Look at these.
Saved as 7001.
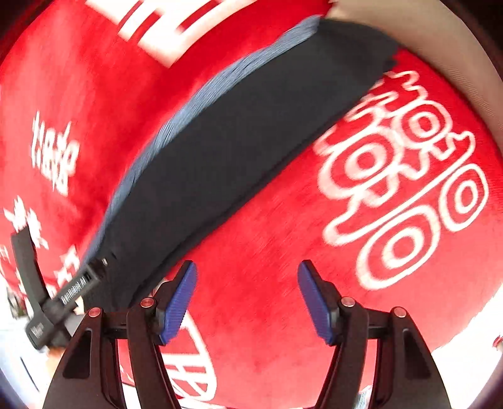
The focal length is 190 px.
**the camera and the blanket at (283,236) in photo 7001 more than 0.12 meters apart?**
yep

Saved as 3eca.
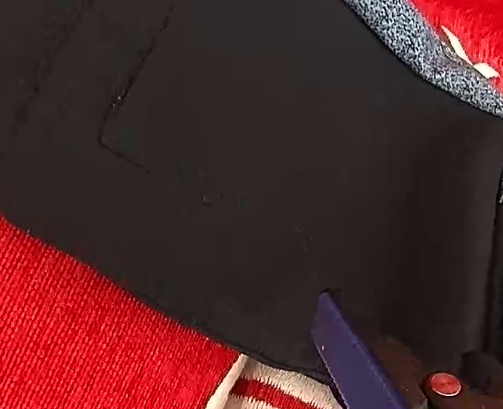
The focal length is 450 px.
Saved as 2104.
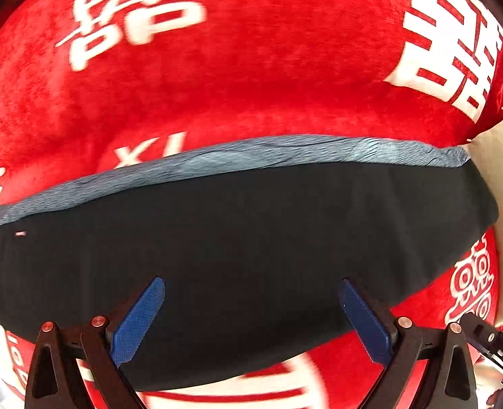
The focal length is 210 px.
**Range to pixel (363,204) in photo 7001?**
0.127 meters

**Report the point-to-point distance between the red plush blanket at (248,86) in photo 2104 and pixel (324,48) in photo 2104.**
0.073 meters

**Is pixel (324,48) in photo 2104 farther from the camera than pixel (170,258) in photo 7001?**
nope

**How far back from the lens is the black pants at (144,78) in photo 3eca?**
0.143 meters

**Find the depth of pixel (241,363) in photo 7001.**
0.152 meters

